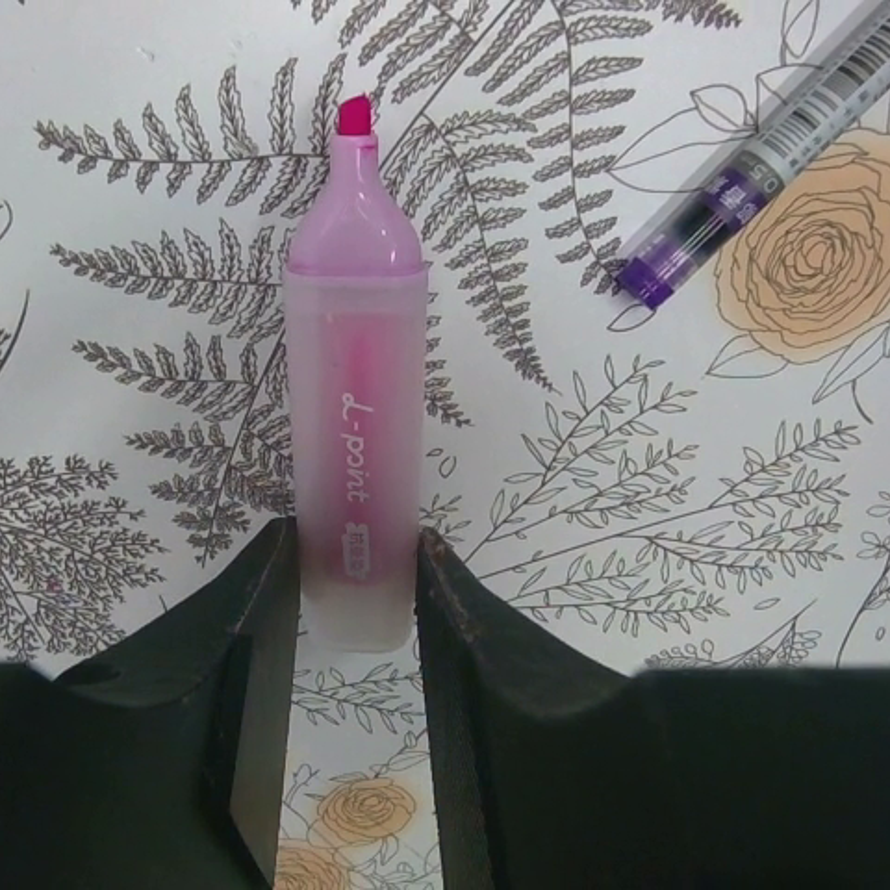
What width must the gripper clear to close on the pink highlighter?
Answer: Close to 0.023 m.
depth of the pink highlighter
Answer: 0.110 m, roughly.
